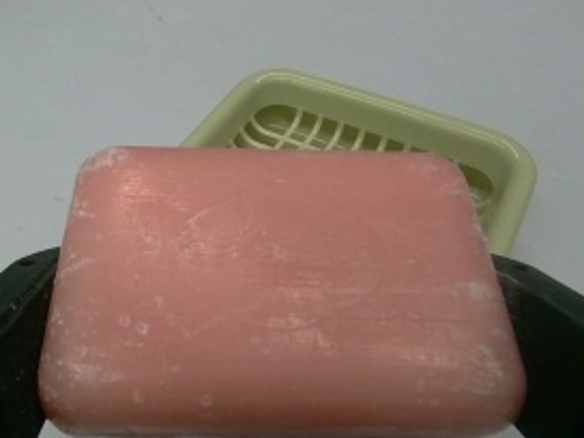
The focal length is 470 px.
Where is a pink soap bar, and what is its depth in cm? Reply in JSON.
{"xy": [280, 308], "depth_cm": 7.1}
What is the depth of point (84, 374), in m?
0.067
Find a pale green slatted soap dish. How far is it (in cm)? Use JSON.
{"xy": [286, 110], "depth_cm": 21.0}
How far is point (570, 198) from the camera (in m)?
0.194
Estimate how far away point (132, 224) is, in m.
0.079
